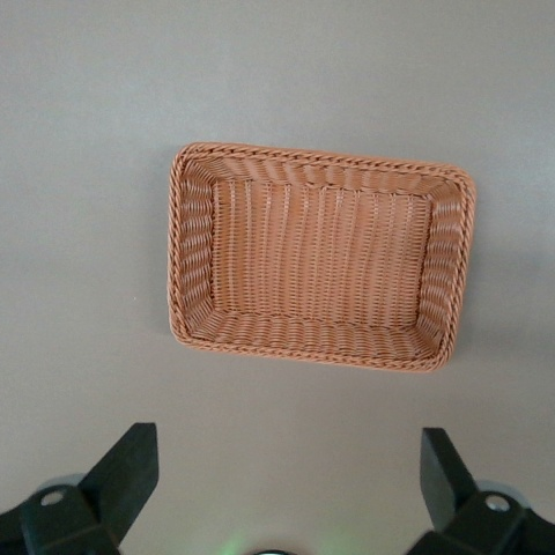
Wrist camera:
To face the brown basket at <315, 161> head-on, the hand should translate 0.006 meters right and 0.167 meters up.
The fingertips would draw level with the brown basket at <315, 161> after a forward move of 0.349 meters.
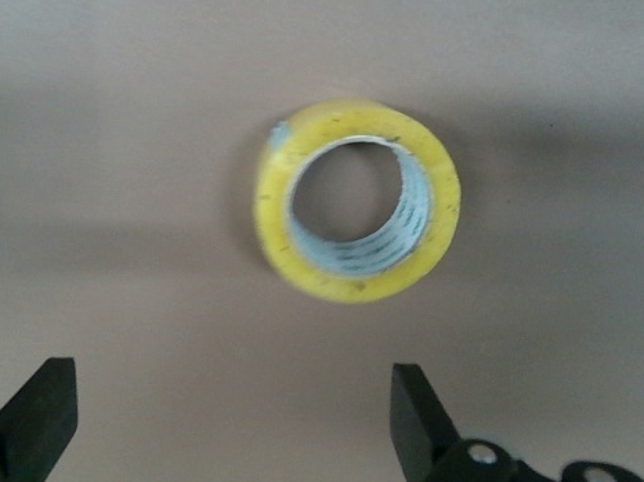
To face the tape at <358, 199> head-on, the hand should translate 0.066 meters right and 0.041 meters up.
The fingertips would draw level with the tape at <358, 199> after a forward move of 0.173 meters.
